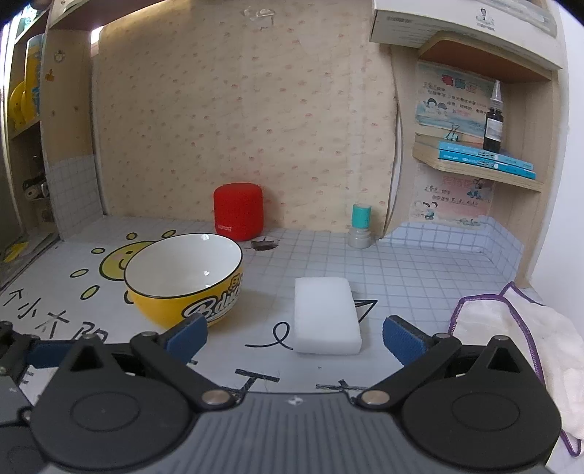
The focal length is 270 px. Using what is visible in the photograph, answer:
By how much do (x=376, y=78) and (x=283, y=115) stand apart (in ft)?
0.570

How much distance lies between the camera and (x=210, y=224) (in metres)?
0.543

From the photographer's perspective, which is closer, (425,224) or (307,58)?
(307,58)

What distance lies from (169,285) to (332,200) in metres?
0.324

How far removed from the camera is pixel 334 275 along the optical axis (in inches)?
15.06

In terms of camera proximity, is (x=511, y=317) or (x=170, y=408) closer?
(x=170, y=408)

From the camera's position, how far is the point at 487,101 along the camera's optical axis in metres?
0.317

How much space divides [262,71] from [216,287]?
15.03 inches

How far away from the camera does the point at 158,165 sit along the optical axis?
509 millimetres

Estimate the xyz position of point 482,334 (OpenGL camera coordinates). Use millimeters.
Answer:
(219, -92, -249)

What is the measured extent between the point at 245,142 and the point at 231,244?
0.257 metres

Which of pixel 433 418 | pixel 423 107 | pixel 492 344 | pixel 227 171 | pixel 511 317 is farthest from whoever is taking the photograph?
pixel 227 171

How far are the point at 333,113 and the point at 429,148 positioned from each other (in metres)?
0.180

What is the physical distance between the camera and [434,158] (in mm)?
289

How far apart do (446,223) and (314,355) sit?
360 millimetres

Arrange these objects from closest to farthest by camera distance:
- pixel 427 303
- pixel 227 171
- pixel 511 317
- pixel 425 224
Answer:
pixel 511 317
pixel 427 303
pixel 425 224
pixel 227 171

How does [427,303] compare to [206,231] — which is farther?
[206,231]

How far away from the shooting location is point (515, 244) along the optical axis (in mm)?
335

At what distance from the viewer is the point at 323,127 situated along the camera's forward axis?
42.4 cm

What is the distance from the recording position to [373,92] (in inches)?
14.73

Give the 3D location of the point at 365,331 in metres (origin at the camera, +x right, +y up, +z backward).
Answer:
(0.078, -0.083, -0.281)

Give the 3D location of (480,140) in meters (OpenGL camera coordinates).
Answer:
(0.316, 0.197, -0.349)

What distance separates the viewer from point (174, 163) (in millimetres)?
503
